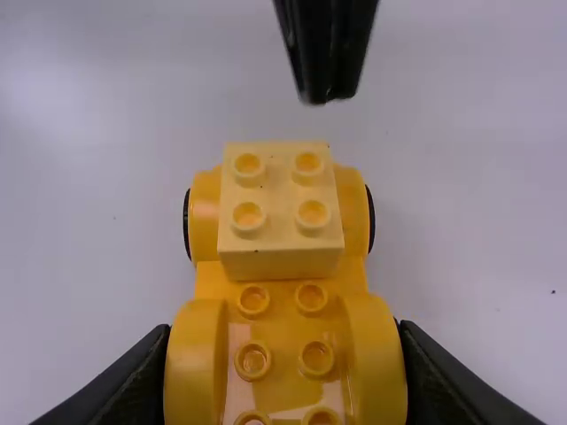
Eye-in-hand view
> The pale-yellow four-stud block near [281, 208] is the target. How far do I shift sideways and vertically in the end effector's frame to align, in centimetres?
left 0.2, then up 3.7
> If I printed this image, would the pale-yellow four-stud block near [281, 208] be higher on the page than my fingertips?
Yes.
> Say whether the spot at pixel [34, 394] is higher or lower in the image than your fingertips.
Lower.
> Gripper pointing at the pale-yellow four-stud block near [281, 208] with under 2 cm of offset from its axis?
No.
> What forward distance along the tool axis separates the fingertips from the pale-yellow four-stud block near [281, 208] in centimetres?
0.9
